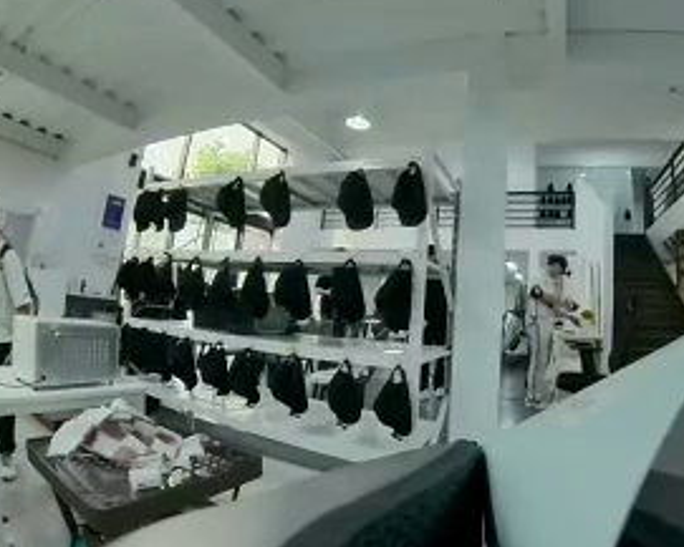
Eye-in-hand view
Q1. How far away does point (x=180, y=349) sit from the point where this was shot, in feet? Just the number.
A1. 6.6

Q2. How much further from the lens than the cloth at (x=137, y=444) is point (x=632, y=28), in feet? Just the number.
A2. 0.8

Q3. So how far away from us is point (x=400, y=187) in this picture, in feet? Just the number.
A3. 4.9

